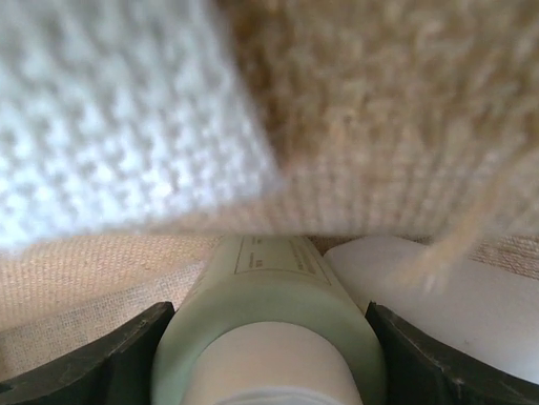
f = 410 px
Query: lateral offset of the yellow-green bottle at column 262, row 305 from the gripper fingers (cm)?
Result: Left: 0.2 centimeters
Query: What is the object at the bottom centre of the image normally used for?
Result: It is normally used for storing and dispensing a product such as a liquid.
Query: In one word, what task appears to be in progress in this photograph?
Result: Grasping
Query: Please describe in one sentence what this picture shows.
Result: A pale green bottle with a white top sits between two dark gripper fingers, surrounded by tan, brown and white woven fabric, with a smooth white object to its right.
